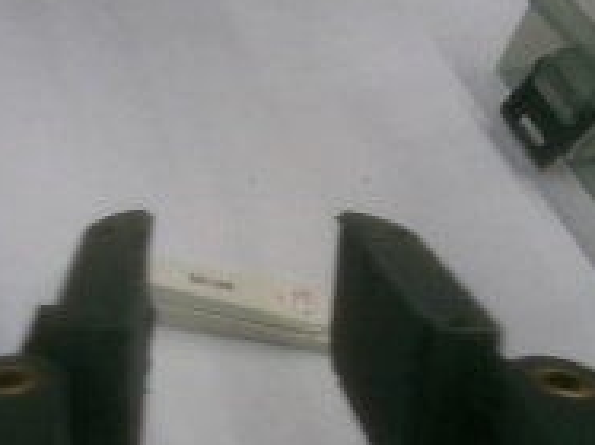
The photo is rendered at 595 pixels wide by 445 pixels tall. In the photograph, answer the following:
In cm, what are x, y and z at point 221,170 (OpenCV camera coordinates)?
(-2.4, -1.6, 21.3)

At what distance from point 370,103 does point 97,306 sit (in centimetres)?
18.2

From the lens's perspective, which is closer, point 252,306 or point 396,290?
point 396,290

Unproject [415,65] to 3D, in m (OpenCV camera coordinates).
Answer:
(0.041, -0.057, 0.260)

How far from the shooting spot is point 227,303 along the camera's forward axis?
0.564 ft

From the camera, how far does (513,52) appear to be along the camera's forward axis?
10.05 inches

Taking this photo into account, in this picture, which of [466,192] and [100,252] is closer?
[100,252]

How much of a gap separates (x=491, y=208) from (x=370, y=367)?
145 millimetres

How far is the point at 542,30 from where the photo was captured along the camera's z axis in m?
0.238

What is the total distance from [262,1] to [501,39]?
92 millimetres

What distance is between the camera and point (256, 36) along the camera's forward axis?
25.4cm

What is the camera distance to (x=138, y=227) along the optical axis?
0.318 ft

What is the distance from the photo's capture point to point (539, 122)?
234 millimetres

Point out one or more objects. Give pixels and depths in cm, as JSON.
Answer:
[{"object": "stick", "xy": [240, 294], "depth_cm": 17.4}]

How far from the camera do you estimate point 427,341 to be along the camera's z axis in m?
0.076

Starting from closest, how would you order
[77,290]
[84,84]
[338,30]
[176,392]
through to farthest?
[77,290] → [176,392] → [84,84] → [338,30]

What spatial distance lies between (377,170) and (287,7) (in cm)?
8.4

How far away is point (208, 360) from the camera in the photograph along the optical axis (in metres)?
0.172
